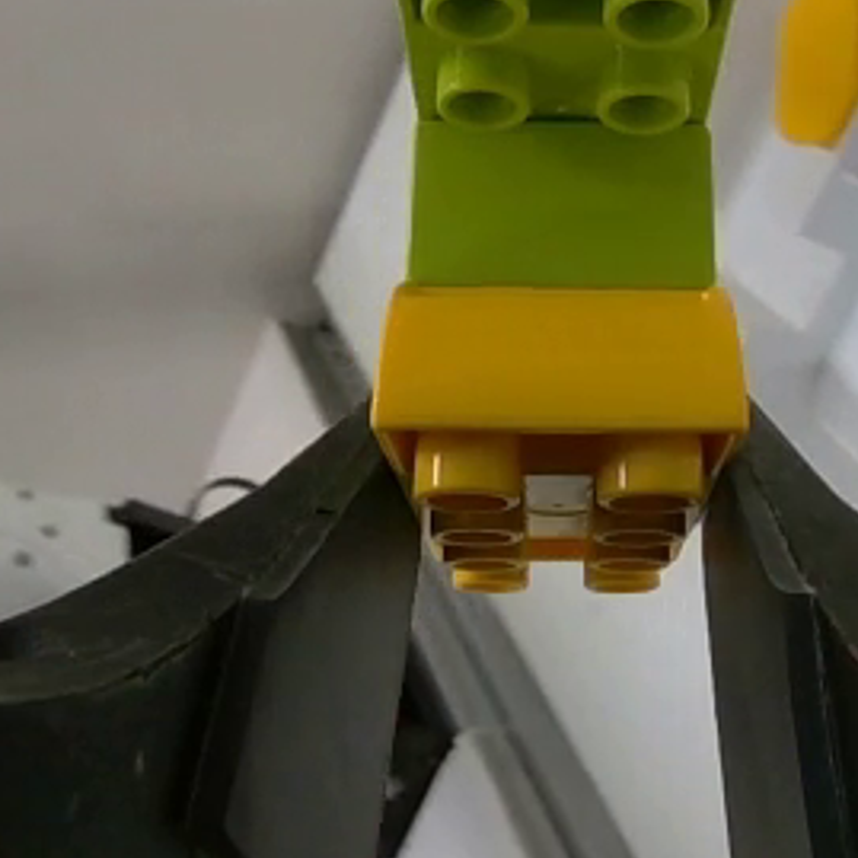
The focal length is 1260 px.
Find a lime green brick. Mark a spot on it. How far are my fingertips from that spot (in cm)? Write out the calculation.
Where the fingertips would meet: pixel (562, 413), depth ≈ 14.9 cm
Lime green brick: pixel (537, 205), depth ≈ 12.6 cm
Ahead = object depth - fingertip depth = 12.6 - 14.9 = -2.3 cm
Right of the fingertips ≈ -0.2 cm
Down from the fingertips ≈ -2.4 cm
Straight-line distance = √(ahead² + right² + down²) = √((-2.3)² + (-0.2)² + (-2.4)²) = 3.3 cm
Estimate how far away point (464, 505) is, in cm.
11.0
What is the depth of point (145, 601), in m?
0.083
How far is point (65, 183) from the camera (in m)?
0.763
